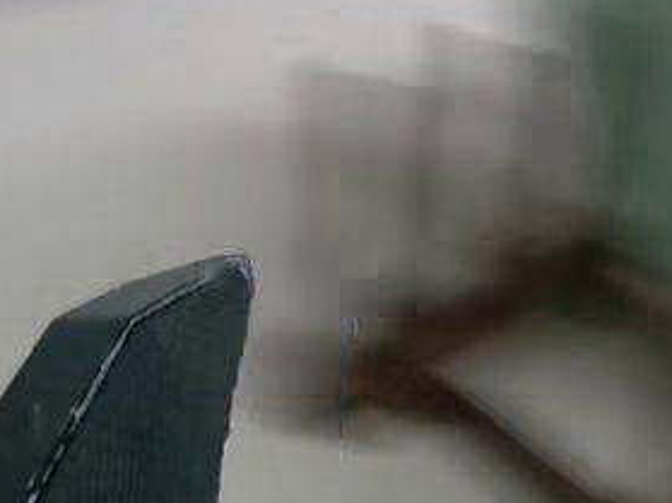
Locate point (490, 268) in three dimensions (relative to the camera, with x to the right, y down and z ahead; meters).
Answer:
(0.046, 0.005, 0.279)

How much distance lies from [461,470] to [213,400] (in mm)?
152

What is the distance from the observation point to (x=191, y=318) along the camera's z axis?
9.0 centimetres

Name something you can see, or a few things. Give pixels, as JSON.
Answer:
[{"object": "rack", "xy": [639, 446]}]

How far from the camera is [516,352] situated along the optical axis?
267 mm

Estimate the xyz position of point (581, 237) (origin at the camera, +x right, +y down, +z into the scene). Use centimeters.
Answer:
(7.5, -0.4, 28.5)

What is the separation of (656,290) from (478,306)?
53mm

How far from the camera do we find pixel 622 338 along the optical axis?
0.270m

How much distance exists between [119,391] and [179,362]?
12 millimetres

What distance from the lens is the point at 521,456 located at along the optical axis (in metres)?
0.229

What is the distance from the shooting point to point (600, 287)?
28.1 centimetres

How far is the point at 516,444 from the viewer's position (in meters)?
0.231

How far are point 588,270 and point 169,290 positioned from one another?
0.215m

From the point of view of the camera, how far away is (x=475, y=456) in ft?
0.778

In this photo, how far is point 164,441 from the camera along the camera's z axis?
0.269ft
